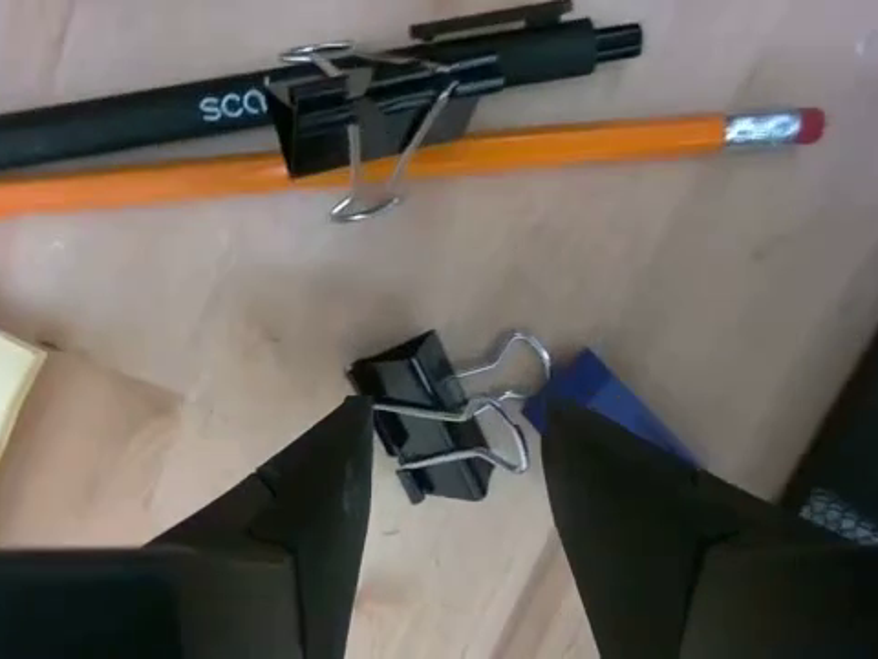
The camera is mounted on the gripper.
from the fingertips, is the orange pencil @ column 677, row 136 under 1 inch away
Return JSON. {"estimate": false}
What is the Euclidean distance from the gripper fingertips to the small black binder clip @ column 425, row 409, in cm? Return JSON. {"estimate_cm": 1.5}
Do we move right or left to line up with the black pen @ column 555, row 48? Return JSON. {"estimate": "right"}
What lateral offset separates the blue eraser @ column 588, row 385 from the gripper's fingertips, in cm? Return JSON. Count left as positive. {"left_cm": -2.6}
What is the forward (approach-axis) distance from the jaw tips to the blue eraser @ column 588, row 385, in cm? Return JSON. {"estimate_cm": 1.6}
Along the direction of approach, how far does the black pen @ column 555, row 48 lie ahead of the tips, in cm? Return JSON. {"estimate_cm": 2.4}
